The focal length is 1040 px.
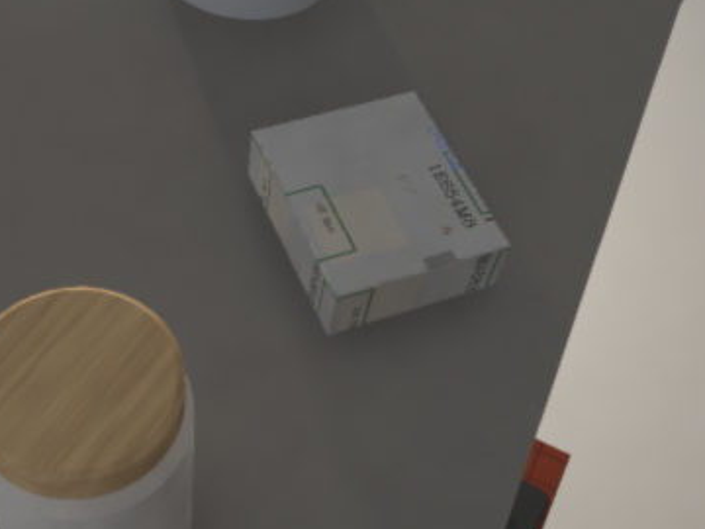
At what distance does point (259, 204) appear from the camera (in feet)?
1.378

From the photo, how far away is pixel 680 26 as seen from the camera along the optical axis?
2.665 metres

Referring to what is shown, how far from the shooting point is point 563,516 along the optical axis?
186.0cm

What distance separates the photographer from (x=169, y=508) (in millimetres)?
280

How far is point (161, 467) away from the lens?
26.1cm

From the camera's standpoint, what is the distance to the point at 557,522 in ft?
6.075

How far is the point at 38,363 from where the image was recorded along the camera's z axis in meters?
0.254

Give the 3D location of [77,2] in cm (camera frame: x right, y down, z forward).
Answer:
(-12.6, -11.9, 47.3)

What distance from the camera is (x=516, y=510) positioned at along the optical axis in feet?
3.531

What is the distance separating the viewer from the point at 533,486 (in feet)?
3.591
